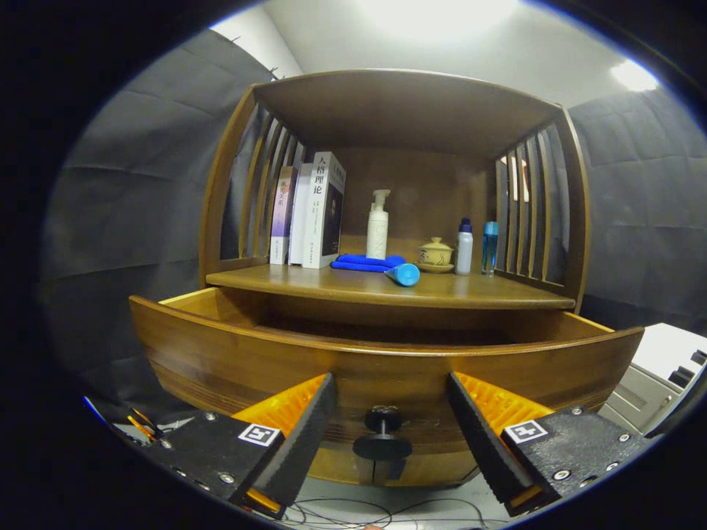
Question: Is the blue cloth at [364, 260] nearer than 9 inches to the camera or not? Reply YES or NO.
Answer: NO.

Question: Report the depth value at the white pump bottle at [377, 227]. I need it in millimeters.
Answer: ~500 millimeters.

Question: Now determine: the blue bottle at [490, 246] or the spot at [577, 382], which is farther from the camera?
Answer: The blue bottle at [490, 246].

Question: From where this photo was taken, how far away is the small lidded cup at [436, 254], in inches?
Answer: ~18.6 inches.

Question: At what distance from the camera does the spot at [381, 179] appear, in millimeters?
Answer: ~595 millimeters.

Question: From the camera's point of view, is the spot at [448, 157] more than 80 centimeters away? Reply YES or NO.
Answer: NO.

